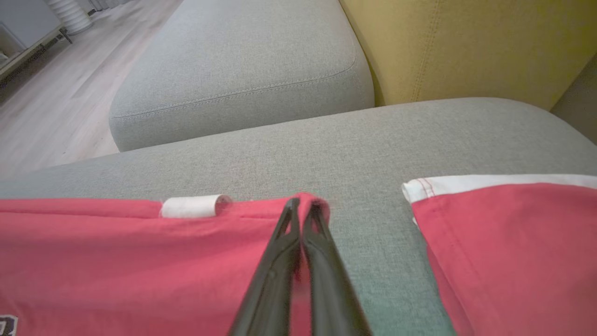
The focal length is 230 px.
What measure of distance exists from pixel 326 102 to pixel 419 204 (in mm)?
314

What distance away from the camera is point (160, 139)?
0.453 metres

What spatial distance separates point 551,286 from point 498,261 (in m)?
0.024

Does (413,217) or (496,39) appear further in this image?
(496,39)

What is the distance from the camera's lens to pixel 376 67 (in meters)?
0.464

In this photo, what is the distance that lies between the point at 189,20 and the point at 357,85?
51.6 cm

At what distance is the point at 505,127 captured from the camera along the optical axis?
0.238 metres

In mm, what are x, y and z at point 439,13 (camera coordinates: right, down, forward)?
(179, -220, 282)

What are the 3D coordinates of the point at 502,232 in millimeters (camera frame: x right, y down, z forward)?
(117, 27, 128)

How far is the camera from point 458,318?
0.123 m

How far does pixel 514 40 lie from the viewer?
287 mm

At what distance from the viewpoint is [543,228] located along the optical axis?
0.126 meters

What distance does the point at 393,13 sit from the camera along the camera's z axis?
0.353m

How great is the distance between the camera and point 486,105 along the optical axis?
0.271 meters

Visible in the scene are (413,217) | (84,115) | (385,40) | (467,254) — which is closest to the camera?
(467,254)

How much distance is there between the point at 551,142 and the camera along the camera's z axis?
0.219m

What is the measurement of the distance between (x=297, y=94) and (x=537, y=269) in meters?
0.384

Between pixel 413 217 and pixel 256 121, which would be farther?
pixel 256 121

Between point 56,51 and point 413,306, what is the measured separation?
334.3 cm

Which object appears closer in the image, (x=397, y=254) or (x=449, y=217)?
(x=449, y=217)

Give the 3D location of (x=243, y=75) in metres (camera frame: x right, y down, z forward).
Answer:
(-0.101, -0.202, 0.415)

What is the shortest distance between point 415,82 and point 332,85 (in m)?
0.136

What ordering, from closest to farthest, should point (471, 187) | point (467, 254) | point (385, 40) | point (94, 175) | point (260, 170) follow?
point (467, 254), point (471, 187), point (260, 170), point (94, 175), point (385, 40)
